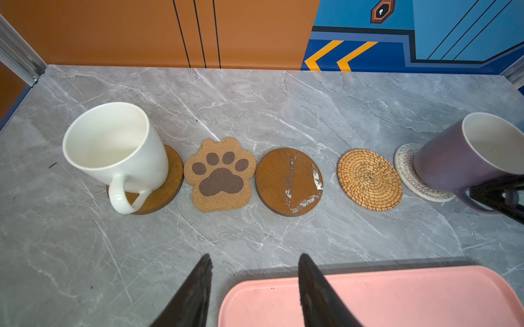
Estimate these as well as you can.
**Question:** Along the gripper's pointing direction, how far is the fingertip plane from the brown disc near (170, 181)? Round it. Write numbers in words.
**Answer:** eighteen centimetres

**Question:** The cream woven coaster near (408, 169) within 10 centimetres of the fingers' ends? Yes or no?
**Answer:** no

**Question:** Where does the lavender mug near (447, 167) sit, left or right, with respect to the gripper?
**Answer:** right

**Question:** What is the depth gap between the gripper fingertips and the lavender mug near (447, 167), along the approach direction only? Round it. Write numbers in words.
**Answer:** sixteen centimetres

